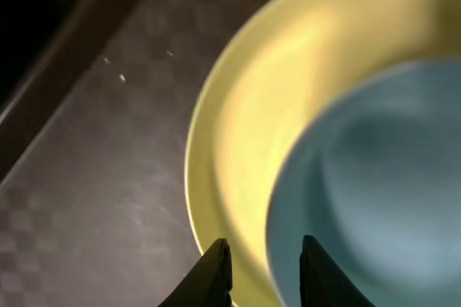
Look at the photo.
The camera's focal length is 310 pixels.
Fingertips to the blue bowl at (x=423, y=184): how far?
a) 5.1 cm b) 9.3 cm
b) 9.3 cm

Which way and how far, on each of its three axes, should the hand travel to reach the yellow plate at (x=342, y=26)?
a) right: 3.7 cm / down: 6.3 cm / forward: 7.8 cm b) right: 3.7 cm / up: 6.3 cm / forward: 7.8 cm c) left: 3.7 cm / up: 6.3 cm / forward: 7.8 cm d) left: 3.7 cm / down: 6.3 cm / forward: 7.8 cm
b) right: 3.7 cm / up: 6.3 cm / forward: 7.8 cm

